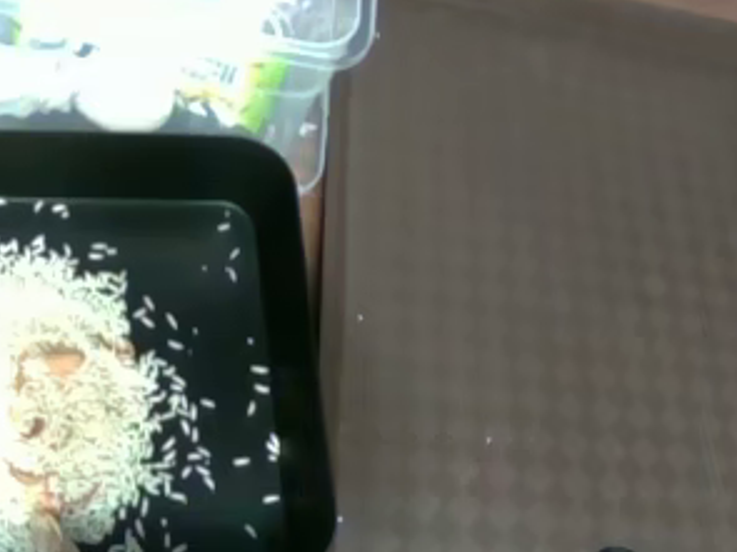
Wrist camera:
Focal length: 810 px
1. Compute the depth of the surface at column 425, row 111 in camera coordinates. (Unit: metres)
0.445 m
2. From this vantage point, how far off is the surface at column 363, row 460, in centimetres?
35.0 cm
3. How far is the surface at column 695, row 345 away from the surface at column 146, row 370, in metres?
0.272 m
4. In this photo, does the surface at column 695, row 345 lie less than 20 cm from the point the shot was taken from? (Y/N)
N
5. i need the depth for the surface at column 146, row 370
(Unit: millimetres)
334 mm
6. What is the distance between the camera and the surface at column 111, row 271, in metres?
0.348 m
